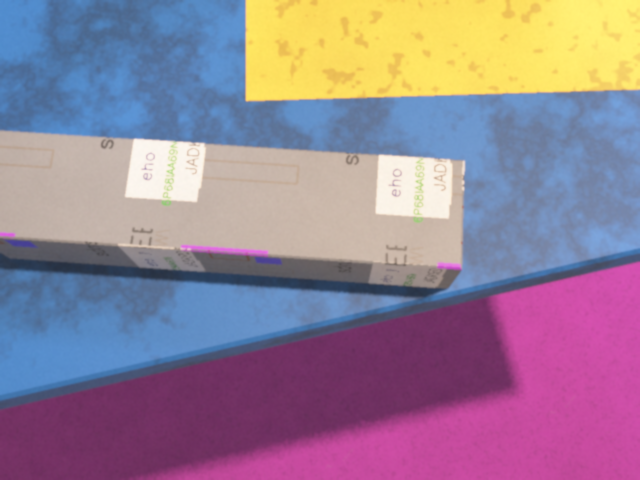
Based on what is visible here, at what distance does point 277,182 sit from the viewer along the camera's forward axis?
0.312 meters

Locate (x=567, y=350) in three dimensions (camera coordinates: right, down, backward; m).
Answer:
(0.341, 0.152, -1.032)

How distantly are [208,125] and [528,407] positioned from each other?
78.4 cm

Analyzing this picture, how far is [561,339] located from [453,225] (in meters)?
0.795

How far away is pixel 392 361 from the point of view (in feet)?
3.380

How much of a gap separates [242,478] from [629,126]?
77.3 centimetres

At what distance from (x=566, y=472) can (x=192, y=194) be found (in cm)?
84.1

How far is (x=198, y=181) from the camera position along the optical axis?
1.026 ft

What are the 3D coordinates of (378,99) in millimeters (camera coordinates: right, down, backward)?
(28, -68, -363)

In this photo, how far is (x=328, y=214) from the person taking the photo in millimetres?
308

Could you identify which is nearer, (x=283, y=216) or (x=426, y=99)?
(x=283, y=216)

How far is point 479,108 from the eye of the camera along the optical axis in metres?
0.362

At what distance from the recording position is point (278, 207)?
1.015 ft

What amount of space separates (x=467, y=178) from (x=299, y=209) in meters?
0.090

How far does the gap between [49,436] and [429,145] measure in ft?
2.727

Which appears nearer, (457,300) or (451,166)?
(451,166)

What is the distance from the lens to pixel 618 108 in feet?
1.184

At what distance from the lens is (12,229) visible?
0.308 metres

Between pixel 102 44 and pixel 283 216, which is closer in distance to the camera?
pixel 283 216

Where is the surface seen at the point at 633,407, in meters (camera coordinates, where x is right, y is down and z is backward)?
(0.423, 0.226, -1.010)

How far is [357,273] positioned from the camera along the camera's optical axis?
32.1 cm
